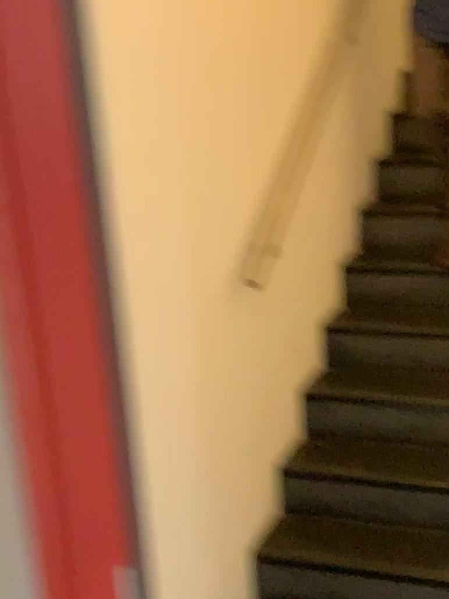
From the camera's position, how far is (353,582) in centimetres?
264

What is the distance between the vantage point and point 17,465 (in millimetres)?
866

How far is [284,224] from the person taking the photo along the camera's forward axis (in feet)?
9.47

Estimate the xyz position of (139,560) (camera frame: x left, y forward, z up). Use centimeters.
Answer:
(9, 97, -28)

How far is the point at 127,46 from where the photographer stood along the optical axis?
192cm

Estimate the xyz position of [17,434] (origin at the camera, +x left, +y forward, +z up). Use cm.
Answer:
(19, 87, -13)

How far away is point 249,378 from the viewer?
2679 mm

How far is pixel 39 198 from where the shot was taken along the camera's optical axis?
2.81 feet

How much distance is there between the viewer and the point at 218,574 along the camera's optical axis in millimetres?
2473

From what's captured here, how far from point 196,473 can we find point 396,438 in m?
0.96

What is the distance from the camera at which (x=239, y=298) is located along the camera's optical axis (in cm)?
259

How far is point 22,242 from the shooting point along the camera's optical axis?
87 centimetres

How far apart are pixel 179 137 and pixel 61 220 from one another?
53.3 inches

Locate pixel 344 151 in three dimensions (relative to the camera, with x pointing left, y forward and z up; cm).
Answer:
(-45, 348, 55)
